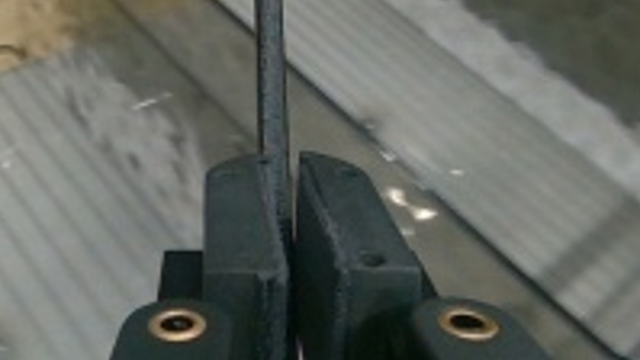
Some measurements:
**Question:** how far away is the spot at (40, 175) from the camera in this shot
Tell me briefly.
**Answer:** Around 9.8 inches.

**Question:** I need to know which of the spot at (413, 4) and the spot at (339, 326) is farther from the camera. Tell me briefly.
**Answer:** The spot at (413, 4) lies farther out.

**Question:** the camera and the spot at (152, 233) more than 20 inches apart?
**Answer:** no

**Question:** Could you estimate how far the spot at (381, 342) is from the camera? Tell me briefly.
**Answer:** The depth is 3.2 inches.

